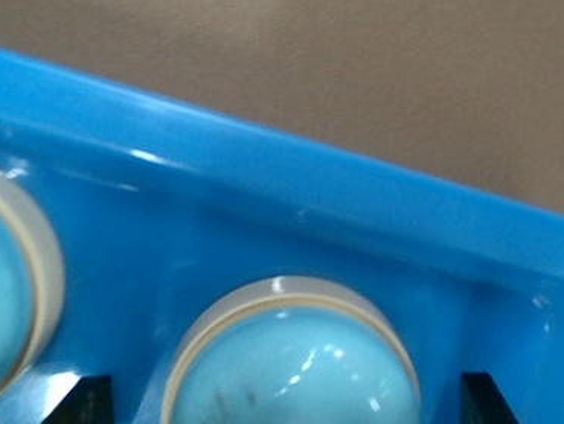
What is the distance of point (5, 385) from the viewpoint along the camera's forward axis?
0.460 ft

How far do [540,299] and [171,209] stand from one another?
0.329 ft

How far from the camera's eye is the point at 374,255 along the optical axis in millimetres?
157

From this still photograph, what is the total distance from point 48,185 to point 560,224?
0.405 feet

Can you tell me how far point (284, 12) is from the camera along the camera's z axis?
149 mm

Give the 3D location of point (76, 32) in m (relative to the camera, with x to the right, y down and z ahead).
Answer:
(-0.051, -0.045, 0.148)

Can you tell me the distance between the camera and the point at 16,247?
5.23 inches

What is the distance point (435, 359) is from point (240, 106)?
8.7 cm

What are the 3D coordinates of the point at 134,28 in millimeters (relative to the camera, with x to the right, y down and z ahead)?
(-37, -46, 148)

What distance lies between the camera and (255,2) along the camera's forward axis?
0.148 metres

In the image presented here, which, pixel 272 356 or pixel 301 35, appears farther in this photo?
pixel 301 35

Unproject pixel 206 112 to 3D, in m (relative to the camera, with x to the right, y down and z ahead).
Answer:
(-0.016, -0.021, 0.124)

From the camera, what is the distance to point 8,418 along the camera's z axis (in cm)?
16.2

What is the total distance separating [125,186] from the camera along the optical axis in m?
0.152

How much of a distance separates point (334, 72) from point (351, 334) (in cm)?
6.7

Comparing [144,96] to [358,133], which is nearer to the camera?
[144,96]

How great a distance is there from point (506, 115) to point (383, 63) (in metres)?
0.037

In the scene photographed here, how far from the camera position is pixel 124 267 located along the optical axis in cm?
15.6

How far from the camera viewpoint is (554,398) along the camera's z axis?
0.157 m

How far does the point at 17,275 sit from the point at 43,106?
3.8cm
